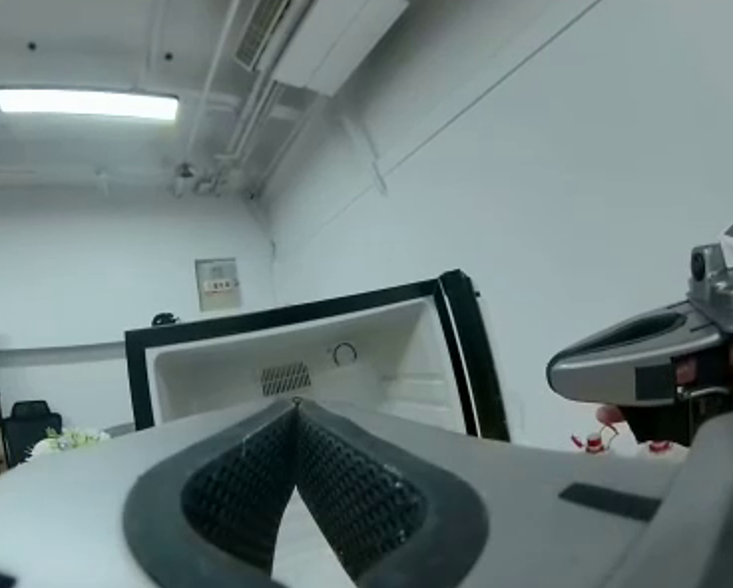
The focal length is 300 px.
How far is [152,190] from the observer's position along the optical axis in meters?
2.50

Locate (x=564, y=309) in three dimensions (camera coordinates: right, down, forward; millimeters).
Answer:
(909, 90, 1339)

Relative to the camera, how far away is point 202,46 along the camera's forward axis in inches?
62.10

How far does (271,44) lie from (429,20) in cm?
101.0

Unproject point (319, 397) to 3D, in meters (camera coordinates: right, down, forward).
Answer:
(-0.080, 0.192, 0.544)

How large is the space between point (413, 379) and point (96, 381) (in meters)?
2.90

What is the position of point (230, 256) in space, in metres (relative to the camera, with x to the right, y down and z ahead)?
(-1.442, -0.389, 2.961)

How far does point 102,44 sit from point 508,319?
314.3cm

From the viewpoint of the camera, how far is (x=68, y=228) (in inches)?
75.12

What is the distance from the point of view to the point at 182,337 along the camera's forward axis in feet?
0.93

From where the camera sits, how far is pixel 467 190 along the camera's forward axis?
159.6 centimetres

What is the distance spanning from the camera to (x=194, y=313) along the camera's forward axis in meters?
2.63

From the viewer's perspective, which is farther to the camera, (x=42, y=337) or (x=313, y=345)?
(x=42, y=337)

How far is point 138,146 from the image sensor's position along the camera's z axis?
6.841 feet

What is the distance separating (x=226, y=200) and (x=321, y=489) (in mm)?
3522

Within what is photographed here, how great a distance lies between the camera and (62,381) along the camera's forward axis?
1768 mm

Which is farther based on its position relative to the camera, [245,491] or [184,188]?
[184,188]

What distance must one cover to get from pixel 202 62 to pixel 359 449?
2.76 m

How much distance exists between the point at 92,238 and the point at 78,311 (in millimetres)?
735

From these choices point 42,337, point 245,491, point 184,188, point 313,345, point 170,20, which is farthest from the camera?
point 184,188

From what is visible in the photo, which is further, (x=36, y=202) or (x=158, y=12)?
(x=36, y=202)

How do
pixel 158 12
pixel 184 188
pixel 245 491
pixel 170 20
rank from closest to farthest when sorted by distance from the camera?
pixel 245 491, pixel 158 12, pixel 170 20, pixel 184 188

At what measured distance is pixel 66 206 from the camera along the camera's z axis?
1902 mm
